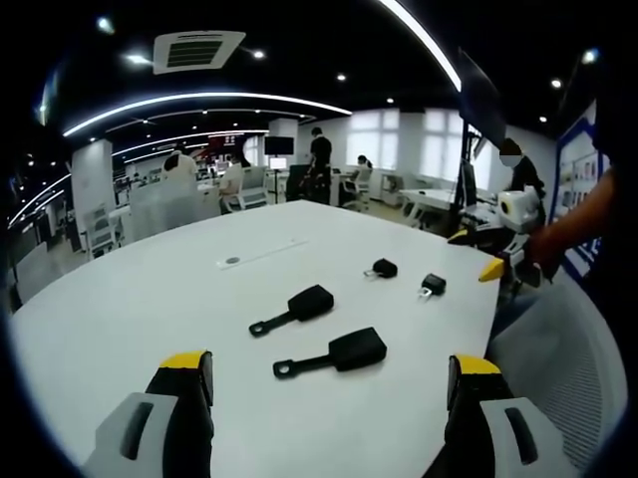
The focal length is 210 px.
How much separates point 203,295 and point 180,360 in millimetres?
389

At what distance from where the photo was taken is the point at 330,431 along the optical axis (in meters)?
0.179

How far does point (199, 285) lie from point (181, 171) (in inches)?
96.76

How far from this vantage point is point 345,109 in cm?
439.9

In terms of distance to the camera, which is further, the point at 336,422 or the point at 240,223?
the point at 240,223

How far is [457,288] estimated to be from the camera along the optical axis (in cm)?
44.8

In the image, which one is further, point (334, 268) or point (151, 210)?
point (151, 210)

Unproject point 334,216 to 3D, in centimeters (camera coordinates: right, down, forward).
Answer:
(2.3, -18.9, 98.9)

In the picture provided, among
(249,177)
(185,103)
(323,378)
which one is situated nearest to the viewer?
(323,378)

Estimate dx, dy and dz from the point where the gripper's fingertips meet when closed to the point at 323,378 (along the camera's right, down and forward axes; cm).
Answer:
(-1.2, 10.5, 13.4)

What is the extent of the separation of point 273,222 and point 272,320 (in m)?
0.621

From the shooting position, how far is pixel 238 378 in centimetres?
23.6

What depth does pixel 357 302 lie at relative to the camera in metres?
0.407

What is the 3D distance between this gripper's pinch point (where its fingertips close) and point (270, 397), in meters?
0.175

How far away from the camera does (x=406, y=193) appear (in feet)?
6.615

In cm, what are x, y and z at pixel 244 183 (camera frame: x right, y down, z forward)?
(-111.7, -96.1, 250.9)

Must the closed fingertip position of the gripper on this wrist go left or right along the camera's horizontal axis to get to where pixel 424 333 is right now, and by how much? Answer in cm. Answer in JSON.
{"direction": "right", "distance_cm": 16.0}

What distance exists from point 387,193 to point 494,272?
4.429 meters

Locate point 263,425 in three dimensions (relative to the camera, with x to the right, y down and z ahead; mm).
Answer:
(-77, 197, 179)

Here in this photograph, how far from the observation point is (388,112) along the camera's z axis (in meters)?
3.721

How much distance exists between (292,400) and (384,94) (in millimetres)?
4853

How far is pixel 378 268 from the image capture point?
0.493m

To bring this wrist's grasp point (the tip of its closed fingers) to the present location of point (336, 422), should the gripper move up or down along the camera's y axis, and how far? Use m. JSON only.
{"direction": "down", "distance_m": 0.135}

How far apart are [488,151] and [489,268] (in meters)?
3.854

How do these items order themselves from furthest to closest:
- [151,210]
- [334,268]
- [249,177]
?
[249,177], [151,210], [334,268]

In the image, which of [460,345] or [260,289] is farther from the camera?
[260,289]

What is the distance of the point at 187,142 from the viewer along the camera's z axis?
4.629m
